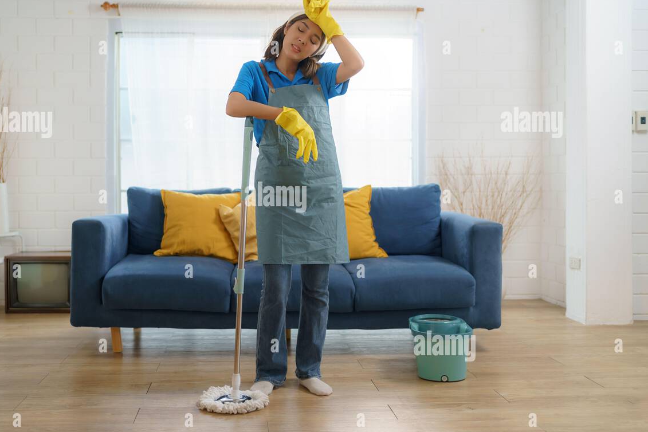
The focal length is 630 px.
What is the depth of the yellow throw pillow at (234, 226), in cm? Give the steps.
Opposite edges: (249, 194), (254, 261)
True span ≈ 36.0 cm
Span in pixels = √((254 - 249)² + (261 - 194)²) = 67 px
Distance from the camera = focal length · true span / span in pixels = 630 · 36.0 / 67 = 338.5 cm
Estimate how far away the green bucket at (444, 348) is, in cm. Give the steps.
Opposite edges: (440, 314), (440, 382)
True span ≈ 28.3 cm
Span in pixels = 382 - 314 = 68 px
Distance from the camera = focal length · true span / span in pixels = 630 · 28.3 / 68 = 262.2 cm
